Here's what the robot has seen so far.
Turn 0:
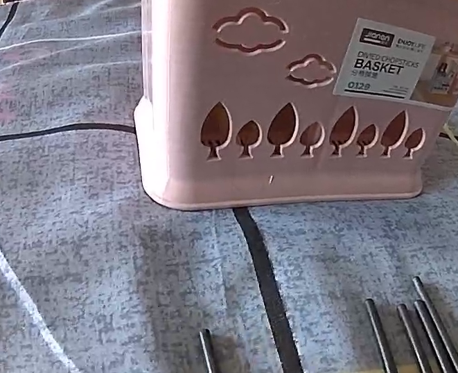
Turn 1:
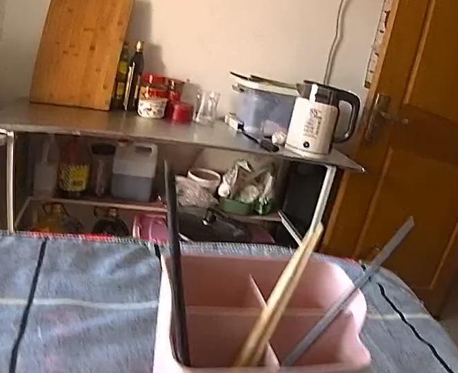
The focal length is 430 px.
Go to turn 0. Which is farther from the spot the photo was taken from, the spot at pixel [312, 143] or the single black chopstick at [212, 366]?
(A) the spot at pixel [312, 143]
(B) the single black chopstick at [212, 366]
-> A
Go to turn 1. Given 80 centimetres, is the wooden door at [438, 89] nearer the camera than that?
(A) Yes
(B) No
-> B
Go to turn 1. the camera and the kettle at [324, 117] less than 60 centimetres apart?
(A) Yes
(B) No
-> B
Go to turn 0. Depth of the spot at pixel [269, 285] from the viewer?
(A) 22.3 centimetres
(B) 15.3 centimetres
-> B
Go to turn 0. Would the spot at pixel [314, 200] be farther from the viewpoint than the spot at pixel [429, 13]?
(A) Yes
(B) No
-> A
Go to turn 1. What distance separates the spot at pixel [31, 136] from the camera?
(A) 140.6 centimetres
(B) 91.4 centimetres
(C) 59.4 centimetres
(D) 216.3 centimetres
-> A
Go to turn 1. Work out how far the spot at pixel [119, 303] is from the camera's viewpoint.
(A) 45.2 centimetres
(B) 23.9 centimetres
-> A
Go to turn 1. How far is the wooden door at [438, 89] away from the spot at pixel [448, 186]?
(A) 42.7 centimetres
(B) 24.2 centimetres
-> A
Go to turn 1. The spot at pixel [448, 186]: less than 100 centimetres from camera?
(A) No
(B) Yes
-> A
